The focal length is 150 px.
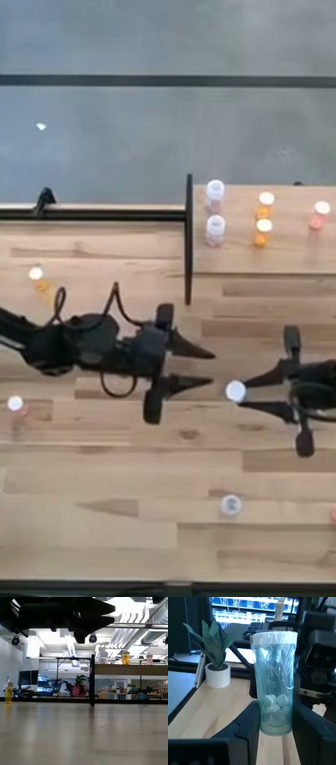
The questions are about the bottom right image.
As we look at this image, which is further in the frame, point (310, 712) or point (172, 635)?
point (172, 635)

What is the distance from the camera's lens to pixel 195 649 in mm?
2940

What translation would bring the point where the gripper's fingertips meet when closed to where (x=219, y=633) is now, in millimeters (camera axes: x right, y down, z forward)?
(-136, -192, 455)

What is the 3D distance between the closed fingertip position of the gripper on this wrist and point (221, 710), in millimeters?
404

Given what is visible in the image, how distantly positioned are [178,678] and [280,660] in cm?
244.1

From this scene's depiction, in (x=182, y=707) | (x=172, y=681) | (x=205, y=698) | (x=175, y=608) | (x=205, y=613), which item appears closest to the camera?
(x=182, y=707)

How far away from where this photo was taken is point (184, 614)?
262.4 cm

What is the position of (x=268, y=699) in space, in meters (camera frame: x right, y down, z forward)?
(0.010, 0.011, 0.092)

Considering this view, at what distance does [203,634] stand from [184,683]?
1795 millimetres

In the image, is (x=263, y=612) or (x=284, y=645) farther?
(x=263, y=612)

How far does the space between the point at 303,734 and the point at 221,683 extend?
21.22 inches

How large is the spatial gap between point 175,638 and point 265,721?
3151mm

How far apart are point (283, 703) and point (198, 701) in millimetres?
479

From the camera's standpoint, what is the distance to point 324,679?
0.199m

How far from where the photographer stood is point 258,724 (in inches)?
3.47

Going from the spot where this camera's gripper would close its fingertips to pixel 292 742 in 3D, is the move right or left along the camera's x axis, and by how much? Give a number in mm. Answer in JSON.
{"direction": "right", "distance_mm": 91}

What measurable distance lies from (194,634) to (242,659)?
209mm

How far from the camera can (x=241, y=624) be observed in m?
1.386

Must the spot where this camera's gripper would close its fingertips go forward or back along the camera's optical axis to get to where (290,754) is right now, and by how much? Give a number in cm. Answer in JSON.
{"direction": "forward", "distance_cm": 25.6}

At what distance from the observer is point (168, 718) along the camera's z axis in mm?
448

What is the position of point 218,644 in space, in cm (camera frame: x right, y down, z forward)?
(-11.5, -12.6, 53.6)

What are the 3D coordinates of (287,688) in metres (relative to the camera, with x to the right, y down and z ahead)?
(0.022, 0.005, 0.091)

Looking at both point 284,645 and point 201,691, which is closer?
point 284,645

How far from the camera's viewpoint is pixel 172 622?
268.3cm

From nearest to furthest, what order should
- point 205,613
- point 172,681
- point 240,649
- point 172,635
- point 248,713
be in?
point 248,713
point 205,613
point 240,649
point 172,681
point 172,635

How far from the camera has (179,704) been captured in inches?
19.83

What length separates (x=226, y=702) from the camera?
52.5 centimetres
